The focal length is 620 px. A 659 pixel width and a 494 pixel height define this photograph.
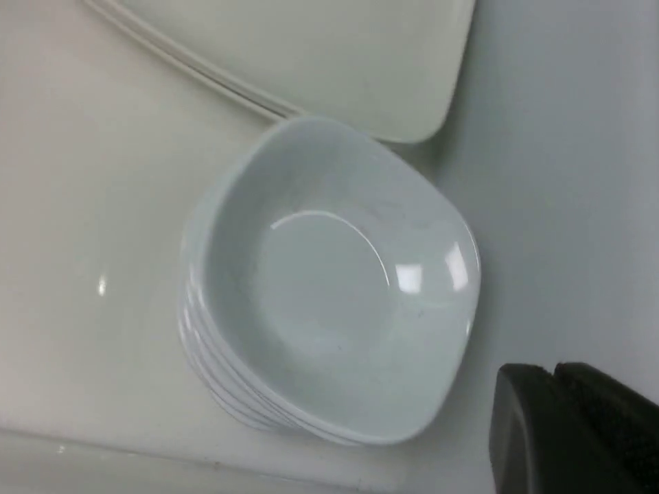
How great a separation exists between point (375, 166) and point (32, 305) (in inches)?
6.56

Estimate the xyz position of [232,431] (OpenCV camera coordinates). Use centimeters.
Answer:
(-4.8, 9.1, 30.3)

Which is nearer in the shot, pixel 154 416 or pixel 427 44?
pixel 154 416

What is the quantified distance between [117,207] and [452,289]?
16.6 cm

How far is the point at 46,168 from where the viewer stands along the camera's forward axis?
28.9 centimetres

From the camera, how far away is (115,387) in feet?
0.93

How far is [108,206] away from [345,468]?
0.18 m

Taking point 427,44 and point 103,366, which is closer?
point 103,366

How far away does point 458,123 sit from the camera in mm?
363

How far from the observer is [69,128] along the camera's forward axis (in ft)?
0.98

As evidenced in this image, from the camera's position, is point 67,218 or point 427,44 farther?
point 427,44

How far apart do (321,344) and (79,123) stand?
0.16 metres

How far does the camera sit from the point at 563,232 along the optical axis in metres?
0.29

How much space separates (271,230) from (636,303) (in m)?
0.15

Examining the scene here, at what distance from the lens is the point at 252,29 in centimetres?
31.6

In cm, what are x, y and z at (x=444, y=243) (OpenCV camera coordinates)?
(5.4, -0.2, 29.2)

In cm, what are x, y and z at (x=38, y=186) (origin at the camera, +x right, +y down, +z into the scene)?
(-13.6, -2.8, 28.6)

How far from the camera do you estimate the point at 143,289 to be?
0.977 feet

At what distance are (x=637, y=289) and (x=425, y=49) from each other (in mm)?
174

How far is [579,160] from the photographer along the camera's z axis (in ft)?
0.93

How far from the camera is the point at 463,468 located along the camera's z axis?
1.031ft
